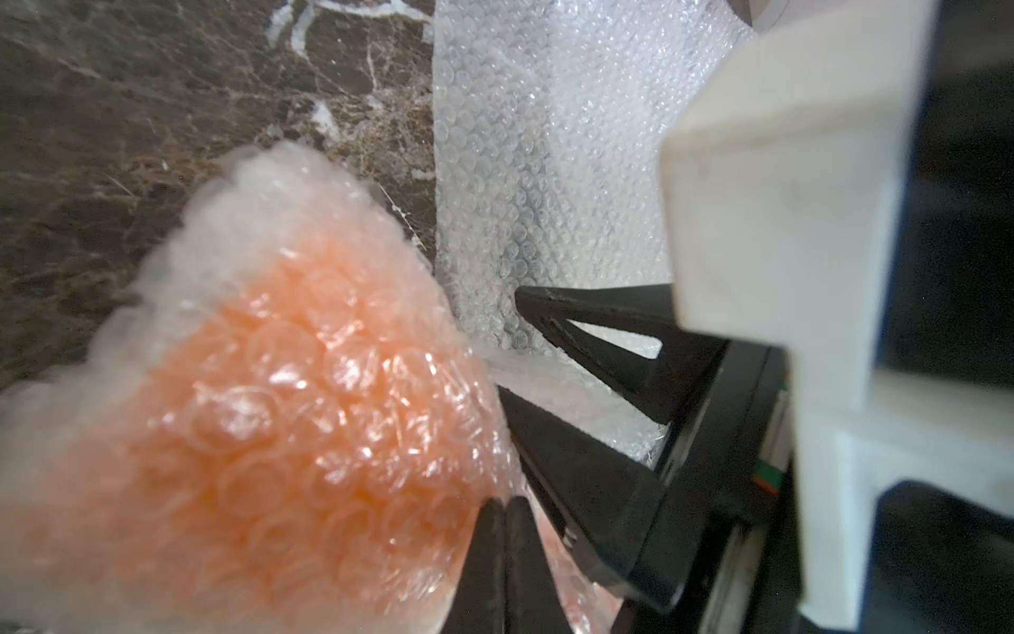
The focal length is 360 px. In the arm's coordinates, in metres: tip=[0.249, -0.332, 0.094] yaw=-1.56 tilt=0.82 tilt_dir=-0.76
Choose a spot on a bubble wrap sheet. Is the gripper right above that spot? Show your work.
Bubble wrap sheet: pixel (565, 82)
Going straight down, the gripper lands at: (396, 449)
Error right in the image ~ 0.101 m
Error up in the image ~ 0.199 m
Image right, in the arm's axes = (cos(yaw), sin(yaw)) = (cos(-1.56), sin(-1.56)) = (0.011, -1.000)
Image up, in the arm's axes = (-sin(yaw), cos(yaw)) = (1.000, 0.011)
Move = error right * image right + error up * image up = 0.101 * (0.011, -1.000) + 0.199 * (1.000, 0.011) = (0.200, -0.099) m
Target = tip + move = (0.249, -0.332) + (0.200, -0.099) = (0.449, -0.431) m
Distance to move = sqrt(0.200**2 + (-0.099)**2) = 0.223 m
Lined up (within 0.02 m)? 0.223 >= 0.02, so no
